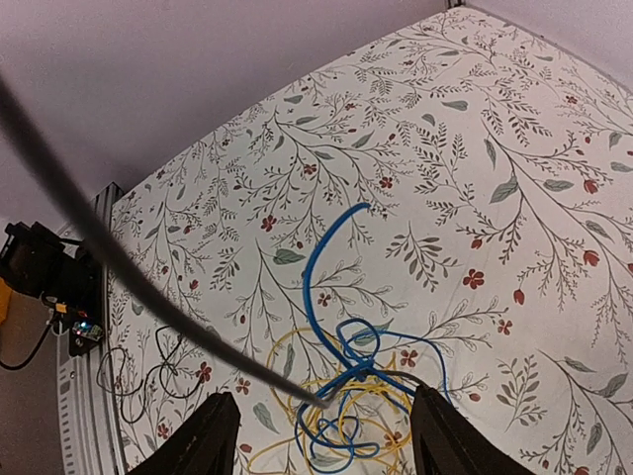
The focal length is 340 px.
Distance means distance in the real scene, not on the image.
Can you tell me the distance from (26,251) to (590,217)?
58.1 centimetres

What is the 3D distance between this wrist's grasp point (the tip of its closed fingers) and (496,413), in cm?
16.9

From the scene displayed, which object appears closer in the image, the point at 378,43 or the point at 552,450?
the point at 552,450

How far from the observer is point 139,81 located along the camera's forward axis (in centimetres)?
44.3

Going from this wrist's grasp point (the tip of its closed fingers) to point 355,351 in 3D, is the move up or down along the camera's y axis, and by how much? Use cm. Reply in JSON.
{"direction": "down", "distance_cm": 3.7}

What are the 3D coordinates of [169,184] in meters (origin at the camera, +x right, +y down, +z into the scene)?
(-0.217, -0.075, 0.460)

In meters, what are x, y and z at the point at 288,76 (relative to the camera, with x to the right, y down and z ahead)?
(-0.051, -0.272, 0.534)

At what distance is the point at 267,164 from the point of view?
397 mm

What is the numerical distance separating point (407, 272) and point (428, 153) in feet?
0.43

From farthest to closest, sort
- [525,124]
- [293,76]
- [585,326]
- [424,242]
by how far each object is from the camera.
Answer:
[293,76] > [525,124] > [424,242] > [585,326]

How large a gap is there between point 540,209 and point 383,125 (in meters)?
0.20

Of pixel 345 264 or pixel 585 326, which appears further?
pixel 345 264

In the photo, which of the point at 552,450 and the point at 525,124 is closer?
the point at 552,450

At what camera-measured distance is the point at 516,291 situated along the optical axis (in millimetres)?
225

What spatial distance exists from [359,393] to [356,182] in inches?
7.83

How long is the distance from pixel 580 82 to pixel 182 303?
53.2 cm

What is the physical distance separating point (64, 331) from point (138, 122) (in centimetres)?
35.4

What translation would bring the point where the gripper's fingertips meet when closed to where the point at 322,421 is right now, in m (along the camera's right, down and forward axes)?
(0.002, 0.087, 0.135)

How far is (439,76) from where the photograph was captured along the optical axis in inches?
14.82

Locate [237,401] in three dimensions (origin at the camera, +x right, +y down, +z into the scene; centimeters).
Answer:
(-6.8, 14.1, 25.9)

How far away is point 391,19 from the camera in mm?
509

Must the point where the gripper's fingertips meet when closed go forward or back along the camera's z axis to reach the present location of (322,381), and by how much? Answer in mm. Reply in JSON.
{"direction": "forward", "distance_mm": 152}

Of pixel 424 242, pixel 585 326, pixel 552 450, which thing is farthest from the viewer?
pixel 424 242

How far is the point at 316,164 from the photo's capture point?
366mm

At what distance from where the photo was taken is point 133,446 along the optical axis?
26.4cm

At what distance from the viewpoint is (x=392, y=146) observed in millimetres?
343

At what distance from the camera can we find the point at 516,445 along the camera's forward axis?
6.69 inches
